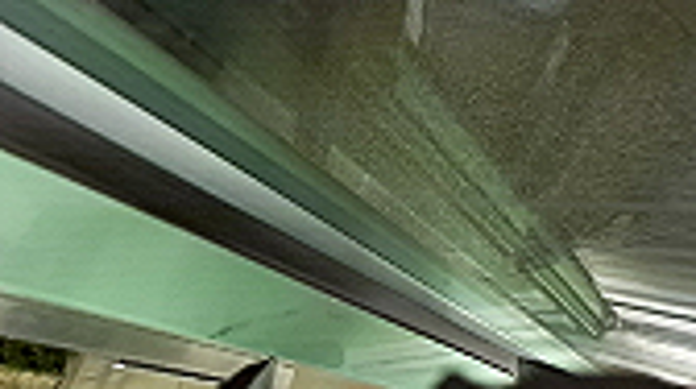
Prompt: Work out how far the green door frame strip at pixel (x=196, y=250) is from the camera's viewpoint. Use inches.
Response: 4.6 inches

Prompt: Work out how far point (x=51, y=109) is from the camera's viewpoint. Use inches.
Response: 3.8 inches

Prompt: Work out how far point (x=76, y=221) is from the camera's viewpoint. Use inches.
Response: 3.9 inches

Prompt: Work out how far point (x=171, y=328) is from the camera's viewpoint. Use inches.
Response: 5.1 inches

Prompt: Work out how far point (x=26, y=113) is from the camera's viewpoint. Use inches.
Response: 3.7 inches

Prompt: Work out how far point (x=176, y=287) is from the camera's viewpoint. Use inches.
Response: 4.8 inches

